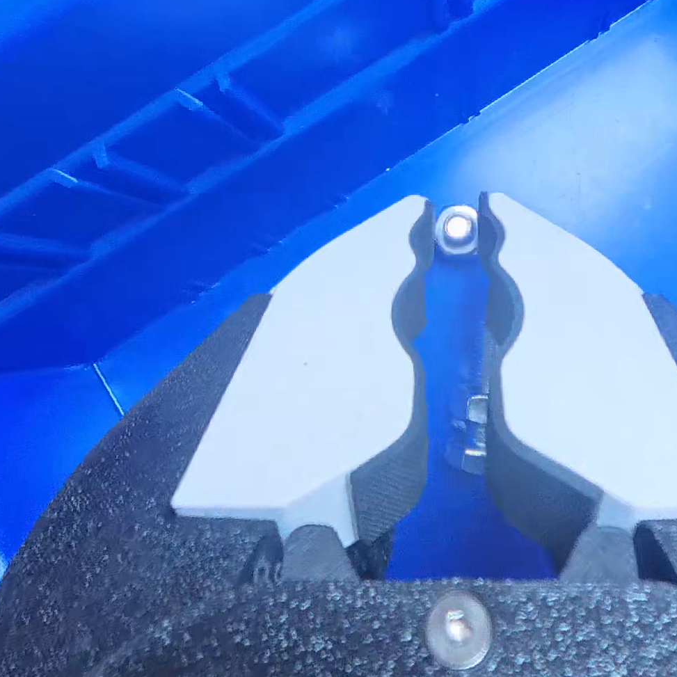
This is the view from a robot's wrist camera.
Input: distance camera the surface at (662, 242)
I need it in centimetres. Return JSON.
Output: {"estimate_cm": 14.2}
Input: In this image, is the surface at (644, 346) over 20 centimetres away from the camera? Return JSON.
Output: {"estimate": false}
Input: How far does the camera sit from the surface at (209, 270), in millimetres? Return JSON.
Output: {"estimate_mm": 162}
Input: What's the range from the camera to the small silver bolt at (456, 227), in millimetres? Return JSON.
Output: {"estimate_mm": 148}
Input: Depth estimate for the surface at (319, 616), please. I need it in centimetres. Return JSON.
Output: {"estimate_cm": 5.7}
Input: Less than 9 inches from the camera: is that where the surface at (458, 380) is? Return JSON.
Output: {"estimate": true}
